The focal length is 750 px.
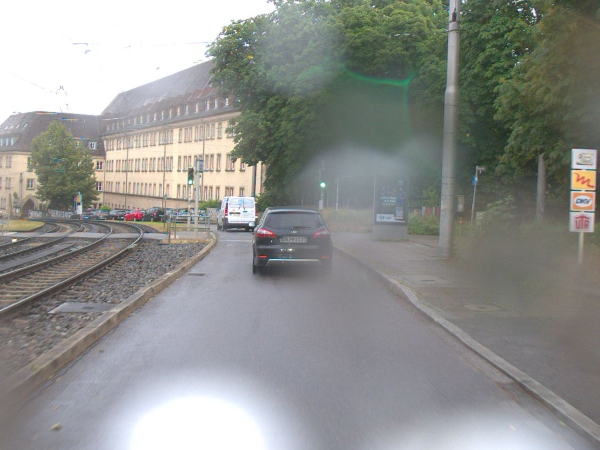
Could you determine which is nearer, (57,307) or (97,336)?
(97,336)

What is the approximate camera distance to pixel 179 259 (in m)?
18.1

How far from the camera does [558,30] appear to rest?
596 inches

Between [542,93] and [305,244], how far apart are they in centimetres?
629

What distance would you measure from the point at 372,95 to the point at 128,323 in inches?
1762

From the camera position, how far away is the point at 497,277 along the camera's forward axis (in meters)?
15.0

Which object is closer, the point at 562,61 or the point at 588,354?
the point at 588,354

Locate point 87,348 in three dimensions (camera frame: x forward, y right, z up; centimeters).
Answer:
(766, -216, -119)

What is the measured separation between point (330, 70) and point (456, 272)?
121ft

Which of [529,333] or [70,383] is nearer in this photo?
[70,383]

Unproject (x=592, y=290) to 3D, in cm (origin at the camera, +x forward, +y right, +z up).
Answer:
(1193, 461, -98)

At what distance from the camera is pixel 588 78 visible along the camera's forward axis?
14712mm

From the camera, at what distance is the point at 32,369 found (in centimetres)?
614

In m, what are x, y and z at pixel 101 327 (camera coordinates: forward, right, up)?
(8.41, -2.22, -1.09)

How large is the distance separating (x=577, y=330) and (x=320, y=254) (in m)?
7.59

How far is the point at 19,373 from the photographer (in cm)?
602

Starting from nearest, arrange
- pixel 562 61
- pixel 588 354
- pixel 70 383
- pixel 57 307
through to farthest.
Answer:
pixel 70 383, pixel 588 354, pixel 57 307, pixel 562 61

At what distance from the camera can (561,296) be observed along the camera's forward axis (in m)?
12.0

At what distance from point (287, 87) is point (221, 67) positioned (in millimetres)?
8283

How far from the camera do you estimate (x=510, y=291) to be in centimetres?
1285

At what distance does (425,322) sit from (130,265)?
8829 mm

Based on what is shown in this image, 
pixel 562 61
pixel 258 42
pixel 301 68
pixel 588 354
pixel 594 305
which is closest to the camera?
pixel 588 354

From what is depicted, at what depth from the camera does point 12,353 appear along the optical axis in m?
7.17
